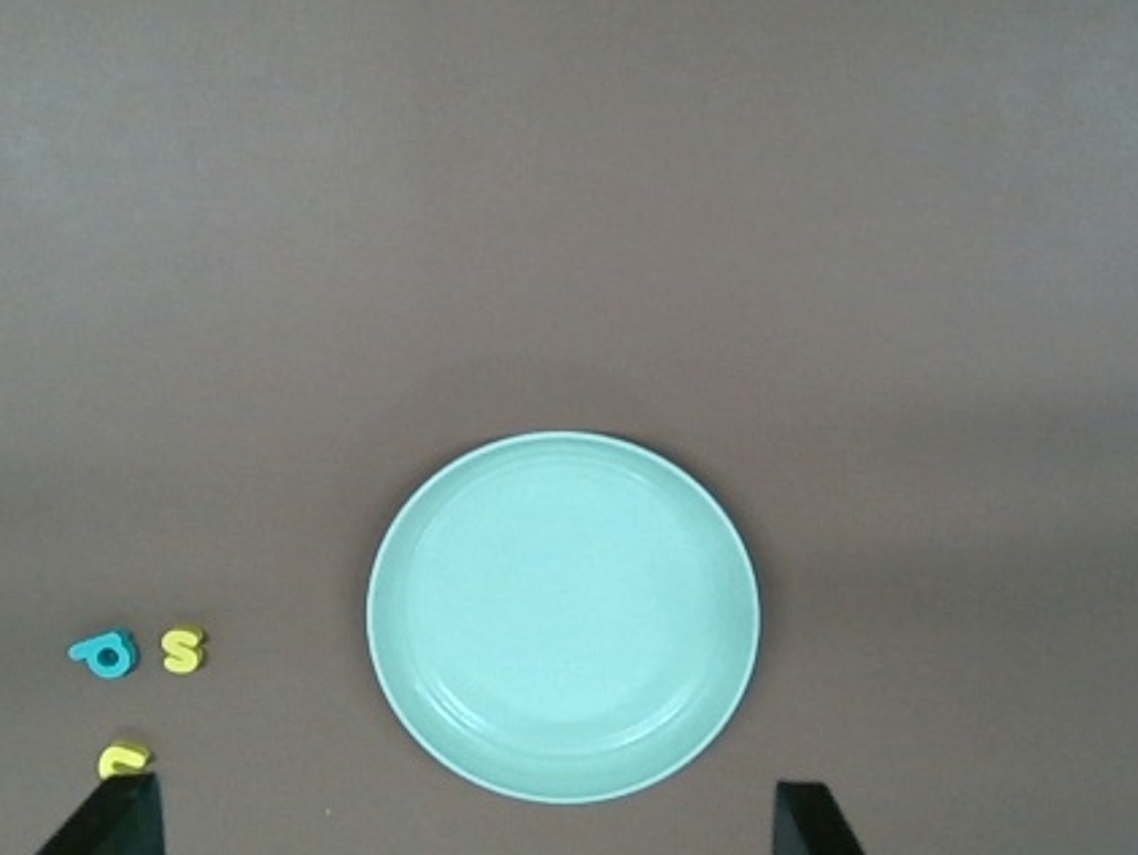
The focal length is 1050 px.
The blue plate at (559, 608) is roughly 8 in across.
